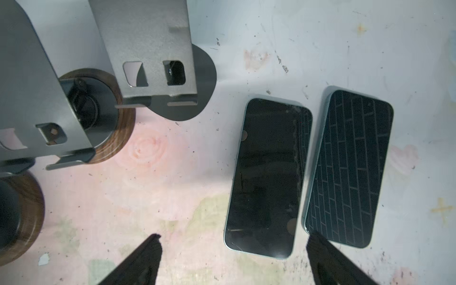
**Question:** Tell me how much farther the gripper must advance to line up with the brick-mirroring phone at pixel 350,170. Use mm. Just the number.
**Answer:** 77

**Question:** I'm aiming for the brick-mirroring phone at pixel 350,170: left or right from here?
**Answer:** right

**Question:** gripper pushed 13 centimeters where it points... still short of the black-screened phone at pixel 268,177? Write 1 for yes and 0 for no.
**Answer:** 0

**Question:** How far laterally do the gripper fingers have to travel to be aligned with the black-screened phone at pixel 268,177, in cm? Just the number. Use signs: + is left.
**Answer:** -4.0

